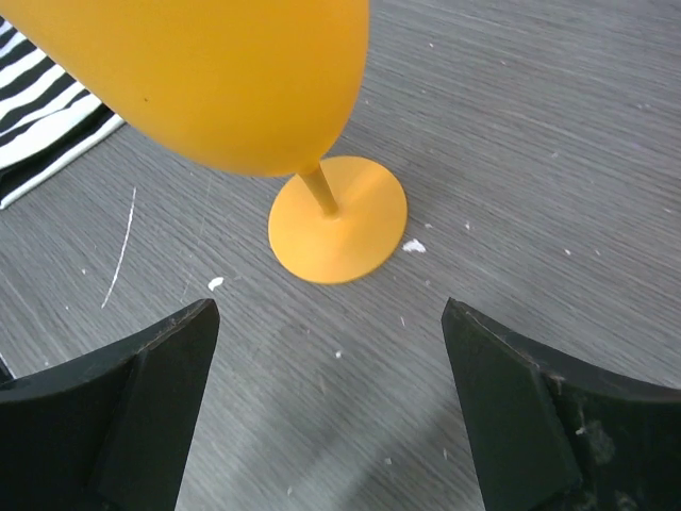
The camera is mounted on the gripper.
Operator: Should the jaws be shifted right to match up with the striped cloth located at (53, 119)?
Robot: No
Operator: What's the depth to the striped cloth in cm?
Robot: 28.6
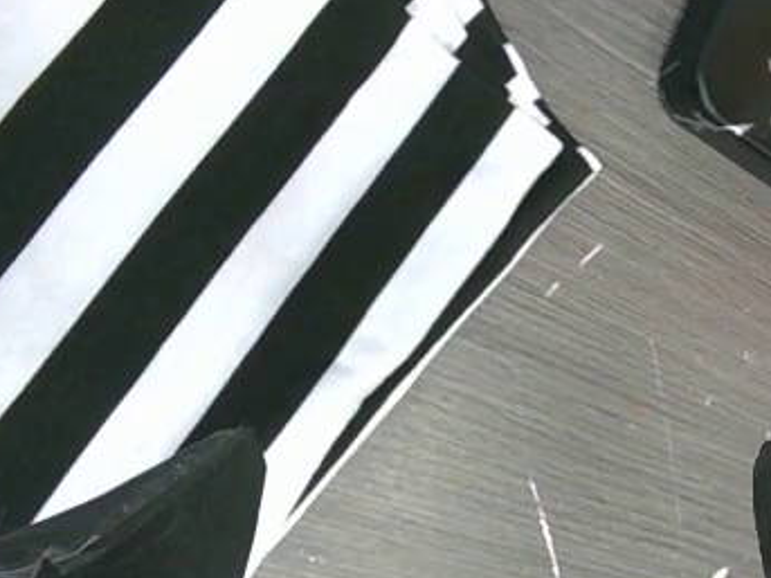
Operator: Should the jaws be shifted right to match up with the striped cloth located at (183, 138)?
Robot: No
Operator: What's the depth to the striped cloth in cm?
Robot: 21.1
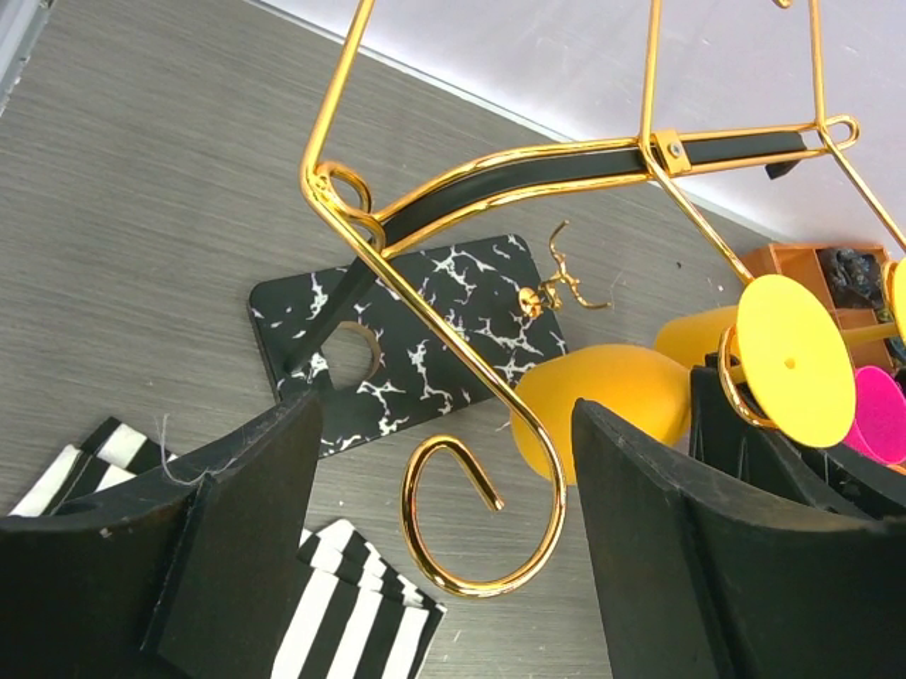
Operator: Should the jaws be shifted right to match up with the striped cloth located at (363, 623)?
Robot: No
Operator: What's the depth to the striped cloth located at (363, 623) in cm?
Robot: 38.9
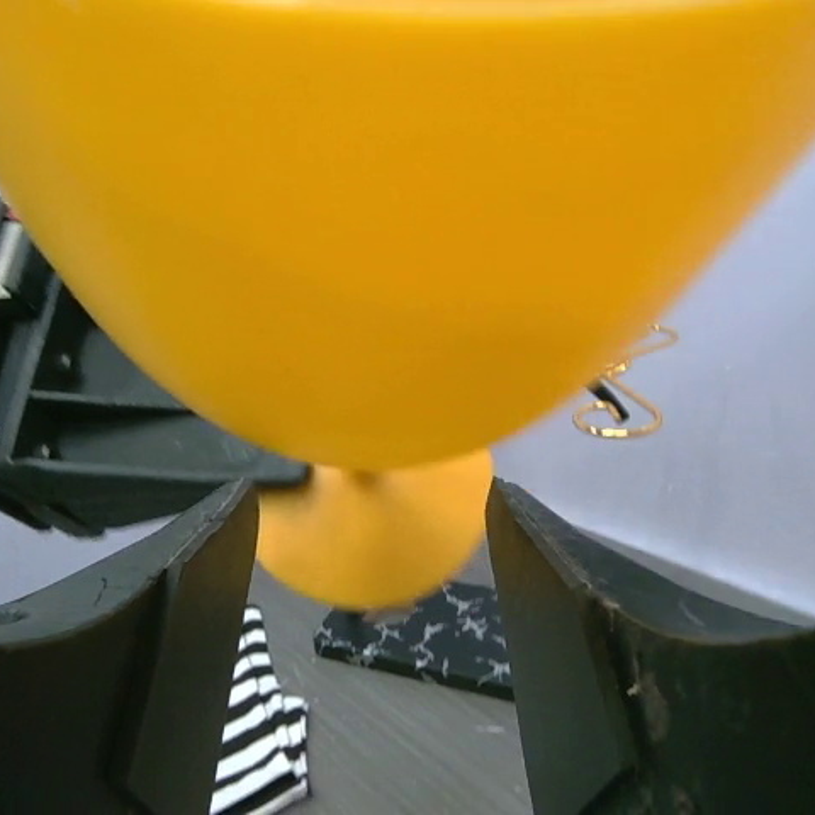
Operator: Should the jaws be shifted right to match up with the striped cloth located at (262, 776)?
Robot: No
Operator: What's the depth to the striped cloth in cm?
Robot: 50.6
